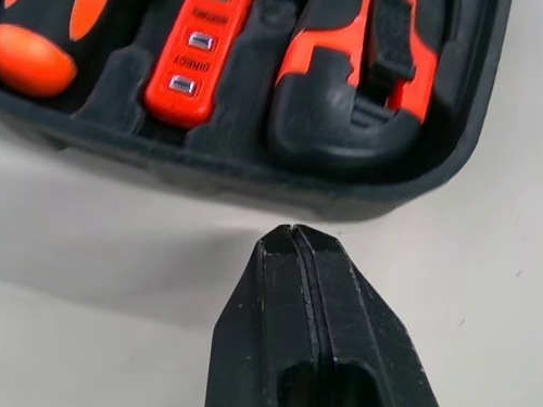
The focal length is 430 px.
[request] Would the utility knife at (345,54) be farther from the viewpoint than the point at (419,404)? Yes or no?
[reply] yes
[request] Would the point at (252,334) be farther from the viewpoint than the tester pen at (206,32)? Yes or no?
[reply] no
[request] Along the viewing direction, how far away is the point at (348,174)?
[reply] 103mm
[request] Find the distance between the point at (178,166) and the camera.
[reply] 103mm
[request] Distance of the point at (348,174) relative to the tester pen at (206,32)?
[reply] 57mm
[request] How far is the point at (364,220) to the utility knife at (345,54)?
[reply] 43mm
